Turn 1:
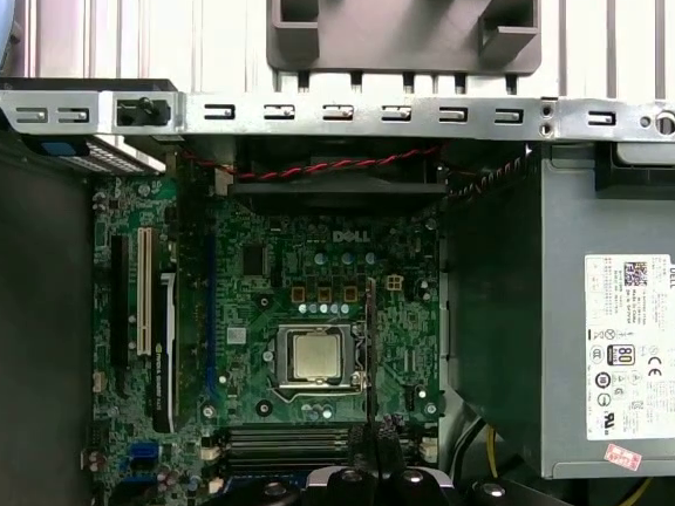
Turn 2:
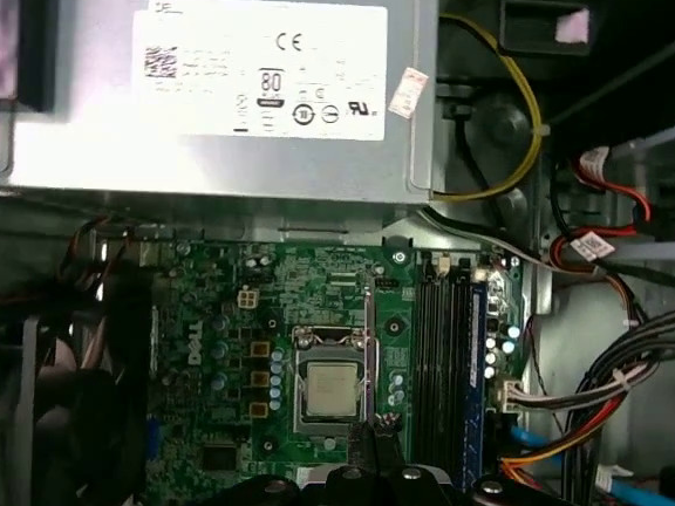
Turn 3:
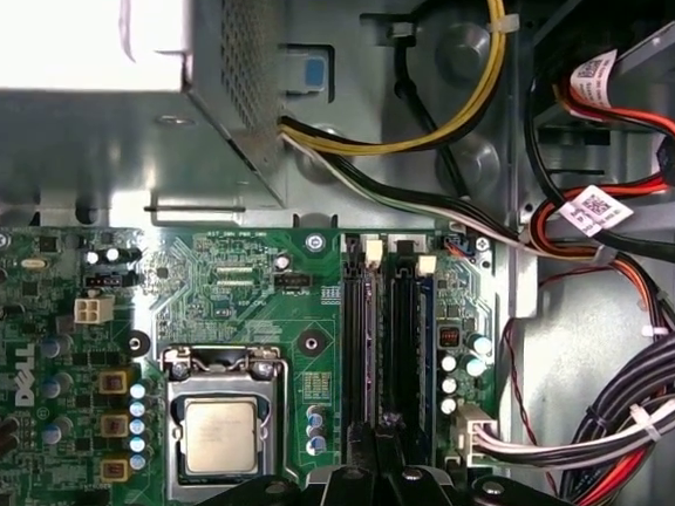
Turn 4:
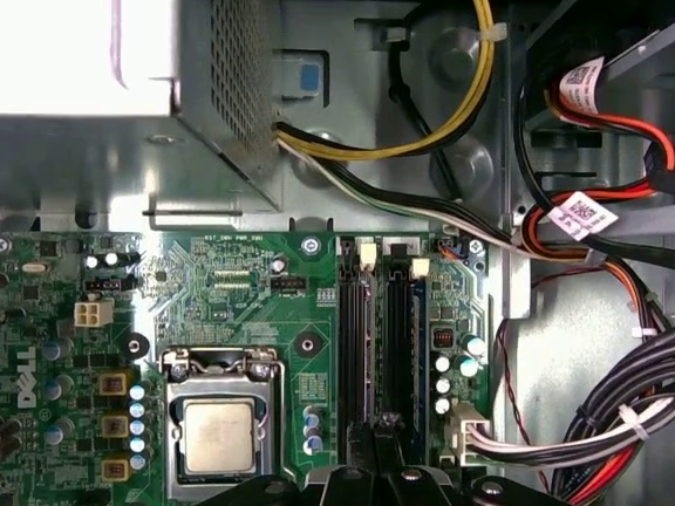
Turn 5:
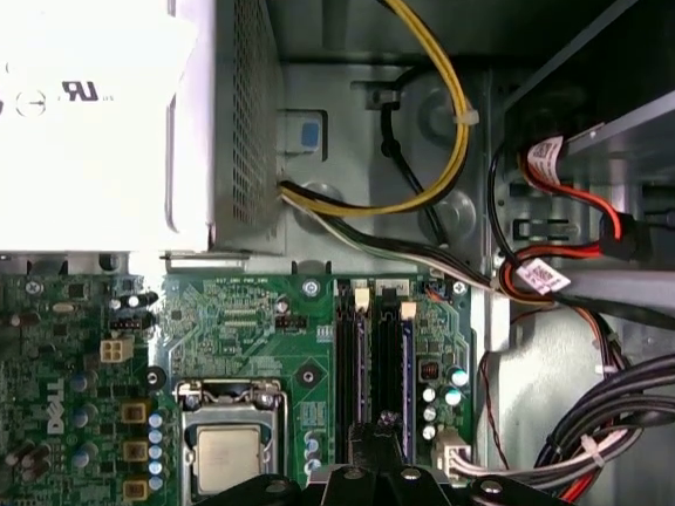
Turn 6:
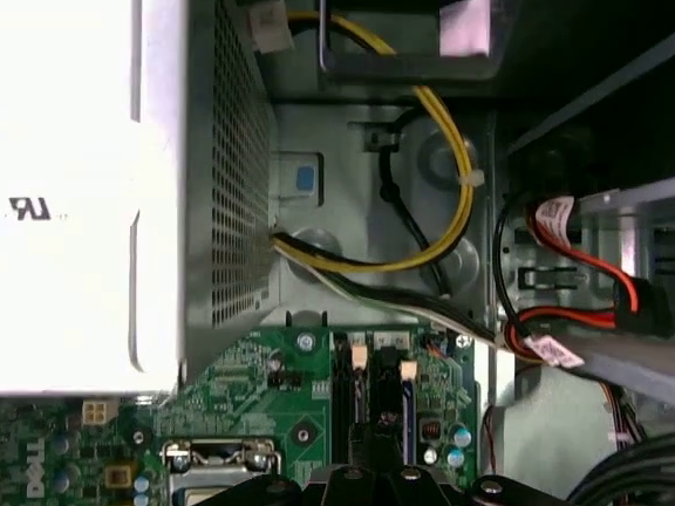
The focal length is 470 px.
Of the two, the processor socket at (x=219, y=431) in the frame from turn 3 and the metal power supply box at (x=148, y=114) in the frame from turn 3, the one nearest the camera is the metal power supply box.
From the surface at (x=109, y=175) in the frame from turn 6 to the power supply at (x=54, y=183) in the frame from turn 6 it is 9 mm.
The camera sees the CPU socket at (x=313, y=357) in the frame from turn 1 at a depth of 323 mm.
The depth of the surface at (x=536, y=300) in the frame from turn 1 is 197 mm.
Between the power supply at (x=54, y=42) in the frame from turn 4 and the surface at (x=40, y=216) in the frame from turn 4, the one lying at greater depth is the surface at (x=40, y=216) in the frame from turn 4.
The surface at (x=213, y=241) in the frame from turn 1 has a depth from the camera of 327 mm.
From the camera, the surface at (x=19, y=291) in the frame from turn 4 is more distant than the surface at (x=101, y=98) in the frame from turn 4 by 139 mm.
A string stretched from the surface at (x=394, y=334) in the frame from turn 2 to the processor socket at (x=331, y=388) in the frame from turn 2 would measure 50 mm.
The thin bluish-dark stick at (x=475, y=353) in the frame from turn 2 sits 268 mm from the camera.
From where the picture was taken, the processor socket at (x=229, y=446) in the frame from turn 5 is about 218 mm away.
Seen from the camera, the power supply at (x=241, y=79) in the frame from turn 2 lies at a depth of 144 mm.
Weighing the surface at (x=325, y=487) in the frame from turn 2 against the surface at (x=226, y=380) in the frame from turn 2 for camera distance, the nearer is the surface at (x=325, y=487) in the frame from turn 2.
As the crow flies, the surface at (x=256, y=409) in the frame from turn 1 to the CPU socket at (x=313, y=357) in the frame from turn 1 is 55 mm.
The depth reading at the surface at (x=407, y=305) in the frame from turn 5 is 206 mm.
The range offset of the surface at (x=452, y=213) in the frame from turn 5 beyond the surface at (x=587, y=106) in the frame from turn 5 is 81 mm.
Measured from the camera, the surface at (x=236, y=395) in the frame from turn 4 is 198 mm away.
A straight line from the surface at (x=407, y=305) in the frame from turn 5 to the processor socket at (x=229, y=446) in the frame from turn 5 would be 108 mm long.
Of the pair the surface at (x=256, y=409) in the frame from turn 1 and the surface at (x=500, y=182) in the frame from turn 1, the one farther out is the surface at (x=256, y=409) in the frame from turn 1.
